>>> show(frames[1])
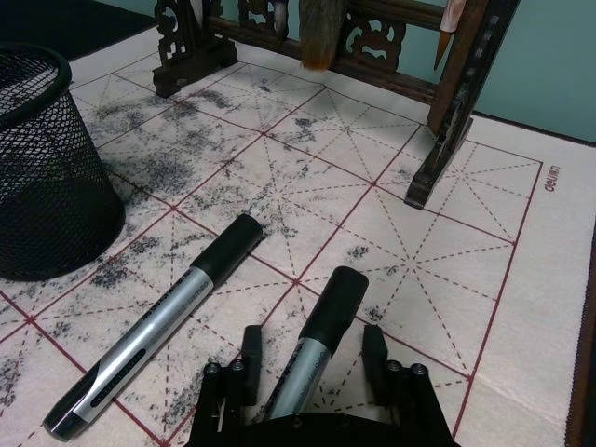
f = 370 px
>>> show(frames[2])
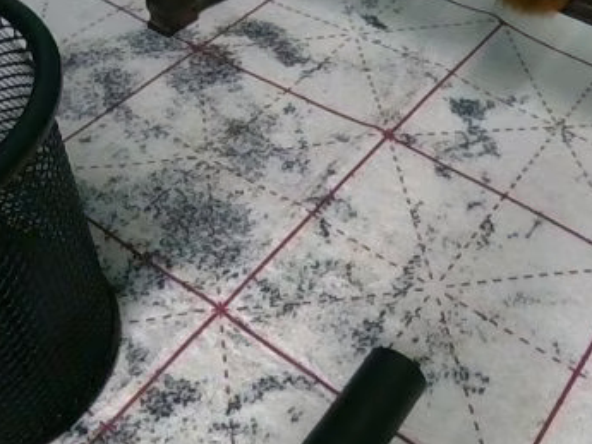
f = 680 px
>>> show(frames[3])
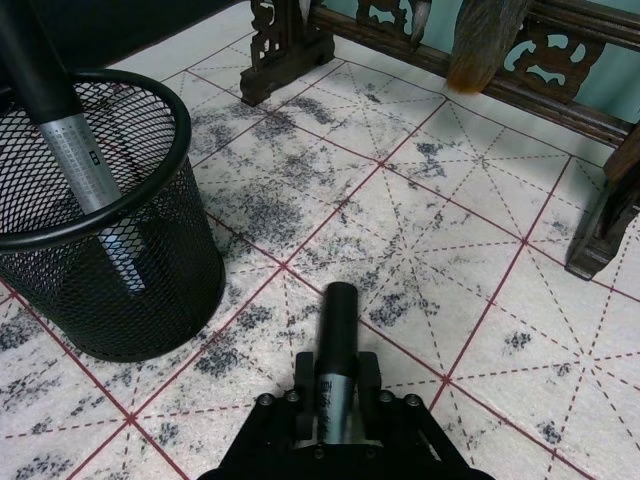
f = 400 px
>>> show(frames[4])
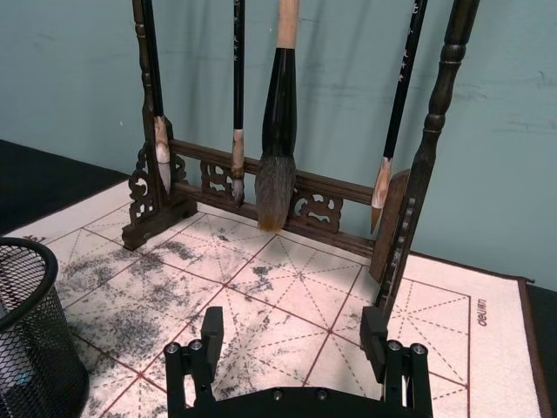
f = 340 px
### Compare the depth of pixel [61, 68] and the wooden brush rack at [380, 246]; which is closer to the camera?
the wooden brush rack at [380, 246]

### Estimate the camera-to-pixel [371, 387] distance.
approximately 22.8 centimetres

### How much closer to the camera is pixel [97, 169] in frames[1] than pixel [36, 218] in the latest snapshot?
18.7 centimetres

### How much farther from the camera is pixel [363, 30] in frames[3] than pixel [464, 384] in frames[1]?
8.6 centimetres

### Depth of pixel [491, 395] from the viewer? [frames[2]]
approximately 19.7 centimetres

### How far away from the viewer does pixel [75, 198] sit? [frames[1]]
approximately 19.1 centimetres

